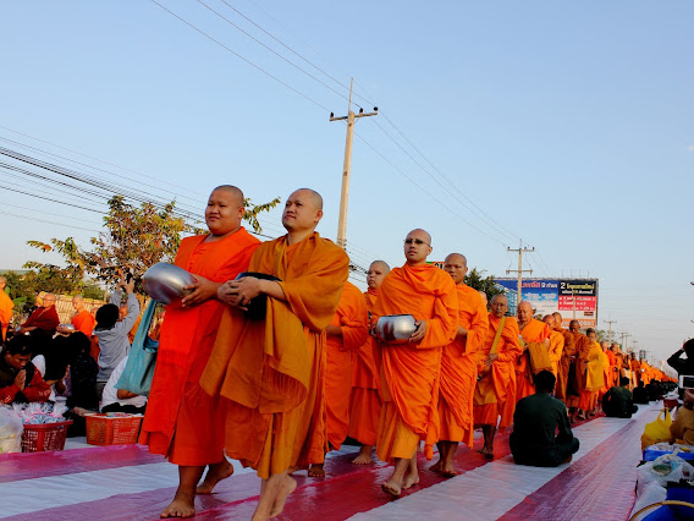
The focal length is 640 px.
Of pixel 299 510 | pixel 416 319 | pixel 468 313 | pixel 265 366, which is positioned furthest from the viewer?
pixel 468 313

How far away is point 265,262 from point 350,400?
103 inches

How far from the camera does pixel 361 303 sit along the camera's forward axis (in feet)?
17.9

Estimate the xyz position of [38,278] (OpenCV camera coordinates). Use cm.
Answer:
(-1633, 94, 3432)

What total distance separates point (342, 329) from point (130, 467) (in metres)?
1.87

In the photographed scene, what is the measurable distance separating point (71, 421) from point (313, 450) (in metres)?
2.78

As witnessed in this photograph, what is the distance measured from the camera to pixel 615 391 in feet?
45.6

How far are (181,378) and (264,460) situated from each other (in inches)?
27.6

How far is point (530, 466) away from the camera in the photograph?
6180mm

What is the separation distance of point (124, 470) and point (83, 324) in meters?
5.67

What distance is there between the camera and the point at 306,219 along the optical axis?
3.53 m

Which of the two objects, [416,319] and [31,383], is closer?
[416,319]

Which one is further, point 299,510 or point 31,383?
point 31,383

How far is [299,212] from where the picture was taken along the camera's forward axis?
351 centimetres

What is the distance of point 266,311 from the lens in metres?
3.08

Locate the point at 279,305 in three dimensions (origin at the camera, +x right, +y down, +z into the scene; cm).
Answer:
(-33, 21, 308)

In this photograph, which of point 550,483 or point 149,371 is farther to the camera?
point 550,483

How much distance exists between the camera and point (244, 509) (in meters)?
3.69

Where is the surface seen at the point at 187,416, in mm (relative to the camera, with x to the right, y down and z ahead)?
(-843, 824, 3411)

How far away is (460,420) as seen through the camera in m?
5.24

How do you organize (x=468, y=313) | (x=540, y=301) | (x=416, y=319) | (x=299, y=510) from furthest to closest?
1. (x=540, y=301)
2. (x=468, y=313)
3. (x=416, y=319)
4. (x=299, y=510)

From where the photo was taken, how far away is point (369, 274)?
6.77 metres

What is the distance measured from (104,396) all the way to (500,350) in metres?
4.20
